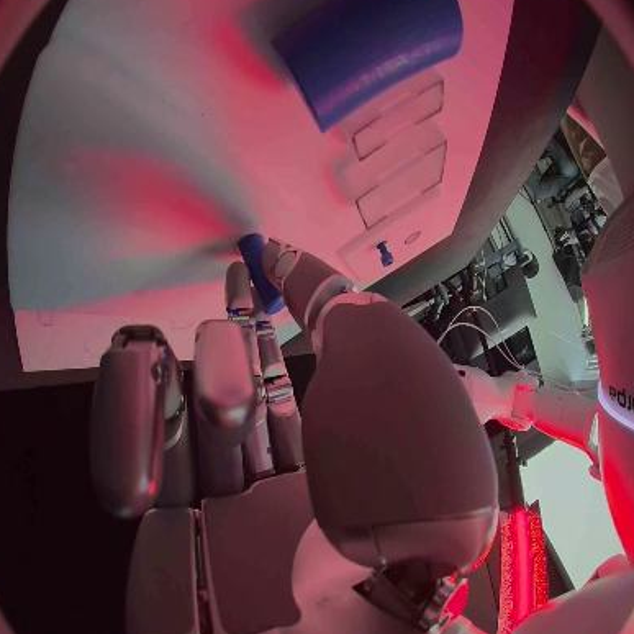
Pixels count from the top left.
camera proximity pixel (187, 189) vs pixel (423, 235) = pixel (187, 189)
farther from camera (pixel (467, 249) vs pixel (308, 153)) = pixel (467, 249)
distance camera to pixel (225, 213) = 11.4 cm
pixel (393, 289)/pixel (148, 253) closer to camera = pixel (148, 253)
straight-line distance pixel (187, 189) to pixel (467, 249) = 58.4 cm
